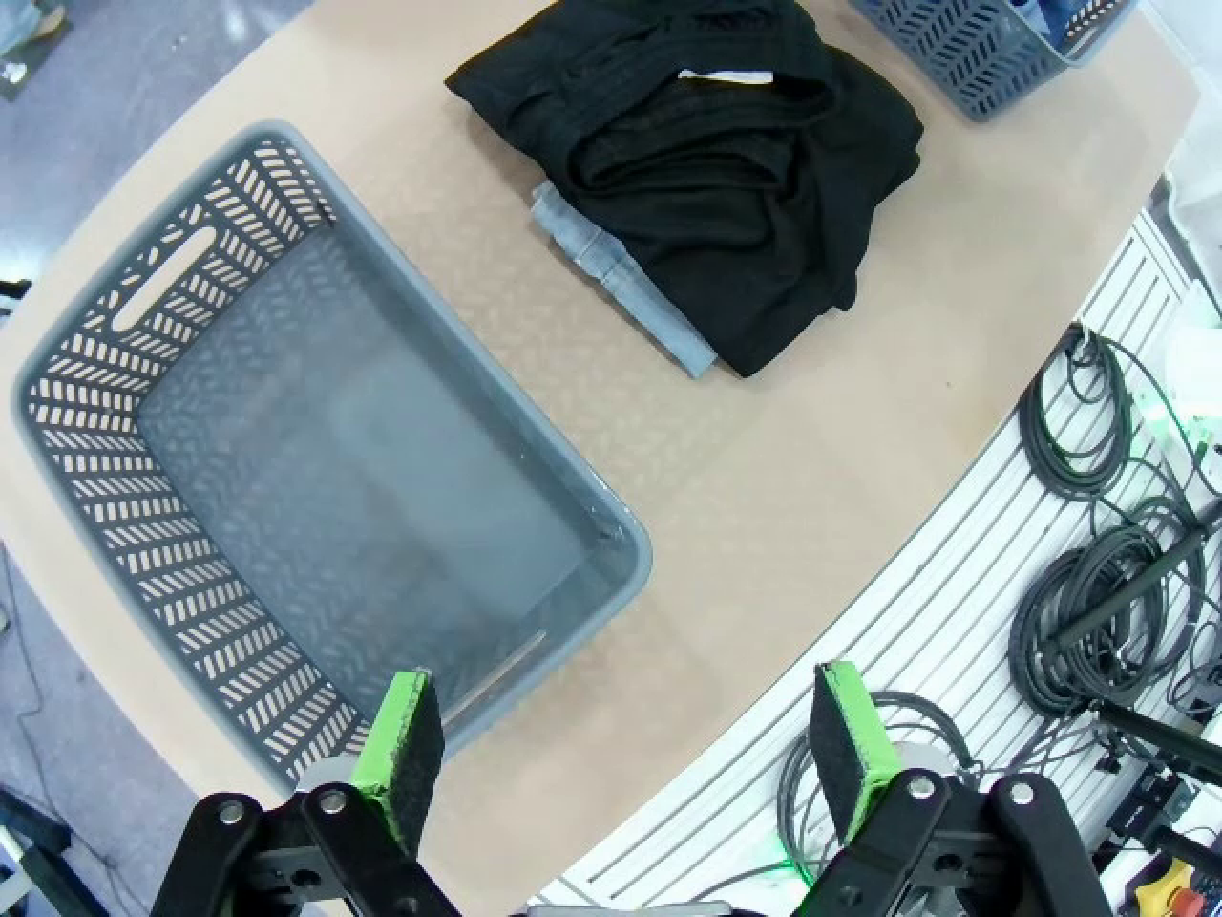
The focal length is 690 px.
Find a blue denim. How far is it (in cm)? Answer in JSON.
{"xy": [592, 249], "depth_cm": 40.5}
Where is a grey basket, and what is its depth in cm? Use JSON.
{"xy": [325, 497], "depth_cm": 41.0}
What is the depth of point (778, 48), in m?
0.335
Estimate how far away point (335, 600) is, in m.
0.410
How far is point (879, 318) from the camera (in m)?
0.447
